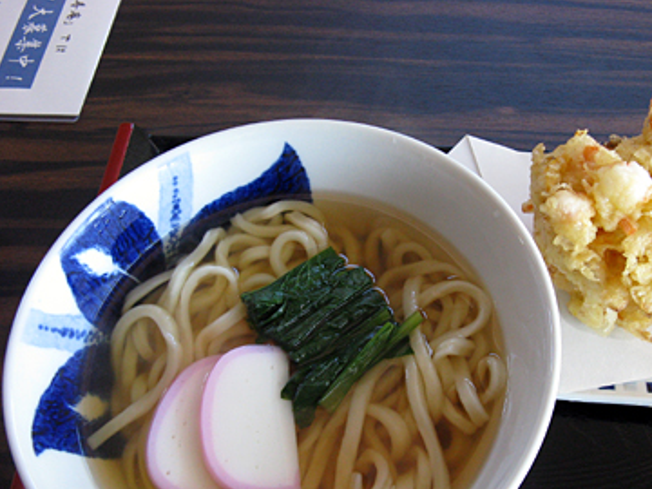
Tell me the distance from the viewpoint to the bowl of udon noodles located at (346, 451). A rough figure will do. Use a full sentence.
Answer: The bowl of udon noodles located at (346, 451) sits 27 cm from the camera.
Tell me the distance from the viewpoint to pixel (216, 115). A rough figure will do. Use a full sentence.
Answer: Pixel (216, 115) sits 39 cm from the camera.
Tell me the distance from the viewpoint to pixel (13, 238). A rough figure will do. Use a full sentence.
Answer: Pixel (13, 238) sits 36 cm from the camera.
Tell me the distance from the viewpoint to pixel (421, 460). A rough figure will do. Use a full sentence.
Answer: Pixel (421, 460) sits 27 cm from the camera.
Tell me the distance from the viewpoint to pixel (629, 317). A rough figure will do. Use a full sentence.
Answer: Pixel (629, 317) sits 30 cm from the camera.
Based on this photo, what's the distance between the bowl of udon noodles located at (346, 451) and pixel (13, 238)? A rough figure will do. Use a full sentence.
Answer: The straight-line distance between the bowl of udon noodles located at (346, 451) and pixel (13, 238) is 21 cm.
